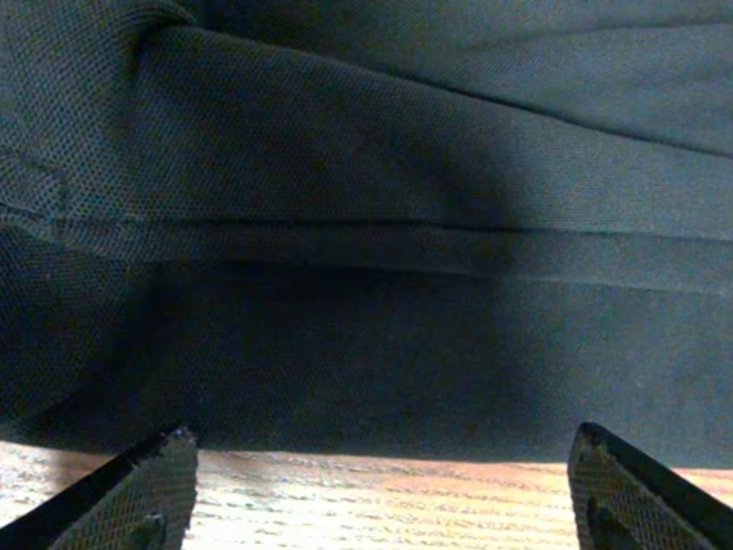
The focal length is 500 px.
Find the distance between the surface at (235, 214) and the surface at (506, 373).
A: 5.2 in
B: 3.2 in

B

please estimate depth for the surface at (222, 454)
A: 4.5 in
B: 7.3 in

A

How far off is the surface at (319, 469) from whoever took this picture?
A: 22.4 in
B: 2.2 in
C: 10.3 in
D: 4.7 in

D

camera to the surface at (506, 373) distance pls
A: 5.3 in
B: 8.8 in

A

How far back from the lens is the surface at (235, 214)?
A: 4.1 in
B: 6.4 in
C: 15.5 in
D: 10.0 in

A

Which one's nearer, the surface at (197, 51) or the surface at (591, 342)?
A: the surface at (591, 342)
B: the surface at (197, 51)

B

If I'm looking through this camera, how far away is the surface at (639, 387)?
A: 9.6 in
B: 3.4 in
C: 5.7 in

C

